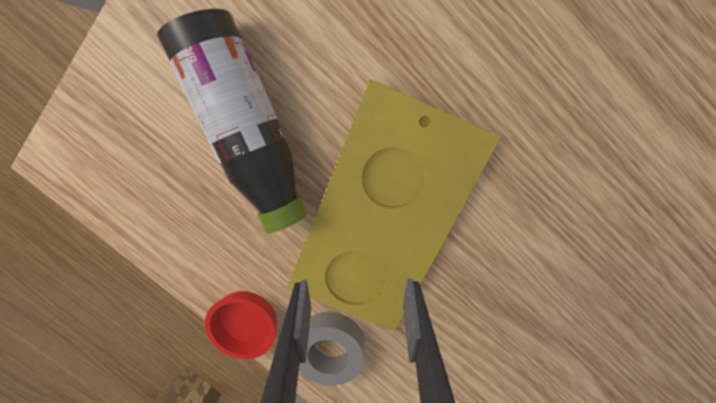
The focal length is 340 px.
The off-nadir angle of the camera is 18°.
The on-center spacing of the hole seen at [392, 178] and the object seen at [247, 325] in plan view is 168 mm.
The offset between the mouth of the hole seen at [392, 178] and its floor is 5 mm.
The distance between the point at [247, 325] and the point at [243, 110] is 179 mm.
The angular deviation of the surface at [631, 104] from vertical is 90°.
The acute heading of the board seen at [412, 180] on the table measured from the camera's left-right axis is 68°.
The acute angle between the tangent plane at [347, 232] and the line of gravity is 90°.
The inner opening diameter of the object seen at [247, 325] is 48 mm.
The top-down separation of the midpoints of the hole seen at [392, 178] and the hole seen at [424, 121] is 41 mm.
